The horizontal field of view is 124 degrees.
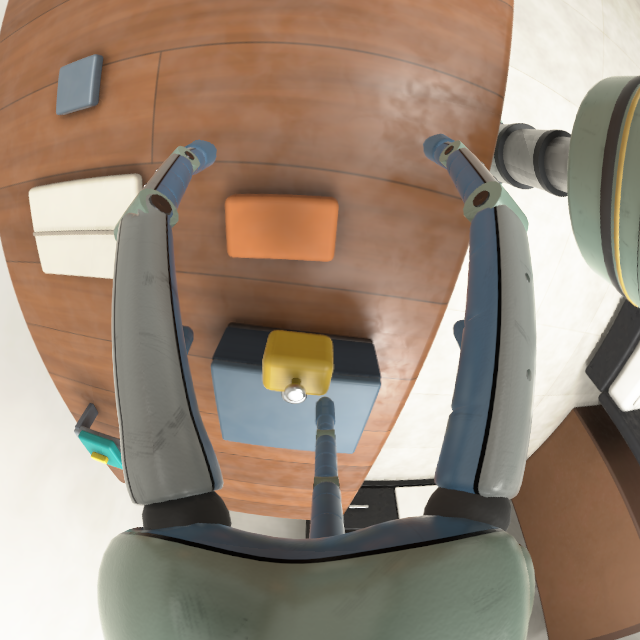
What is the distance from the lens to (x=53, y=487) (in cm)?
51.9

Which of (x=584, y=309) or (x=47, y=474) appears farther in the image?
(x=584, y=309)

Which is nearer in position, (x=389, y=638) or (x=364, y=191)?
(x=389, y=638)

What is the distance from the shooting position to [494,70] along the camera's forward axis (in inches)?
8.02

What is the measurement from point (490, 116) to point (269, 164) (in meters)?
0.257

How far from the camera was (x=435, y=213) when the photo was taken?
12.05 inches

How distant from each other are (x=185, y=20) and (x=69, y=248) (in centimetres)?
32.9

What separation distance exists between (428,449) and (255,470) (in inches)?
73.37

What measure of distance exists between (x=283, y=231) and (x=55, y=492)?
1005 millimetres

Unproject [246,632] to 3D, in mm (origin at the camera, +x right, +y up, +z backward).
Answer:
(-8, -33, -18)

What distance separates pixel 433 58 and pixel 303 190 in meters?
0.213

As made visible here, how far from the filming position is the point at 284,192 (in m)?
0.298

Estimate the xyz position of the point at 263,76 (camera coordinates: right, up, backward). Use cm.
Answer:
(-5.8, 24.9, -22.6)

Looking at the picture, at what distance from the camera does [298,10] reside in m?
0.182

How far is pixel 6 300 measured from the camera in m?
0.402

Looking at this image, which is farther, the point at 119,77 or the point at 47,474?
the point at 47,474

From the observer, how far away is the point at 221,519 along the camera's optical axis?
0.119ft

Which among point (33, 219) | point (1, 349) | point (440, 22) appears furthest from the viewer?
point (1, 349)

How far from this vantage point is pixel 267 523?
269.0 centimetres

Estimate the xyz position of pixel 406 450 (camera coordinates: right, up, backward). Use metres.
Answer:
(0.661, -0.997, -2.037)

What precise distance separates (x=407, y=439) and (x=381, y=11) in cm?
220.7

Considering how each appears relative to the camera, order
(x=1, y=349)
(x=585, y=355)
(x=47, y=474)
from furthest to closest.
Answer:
(x=585, y=355) > (x=47, y=474) > (x=1, y=349)

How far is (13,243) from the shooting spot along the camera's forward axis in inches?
11.99
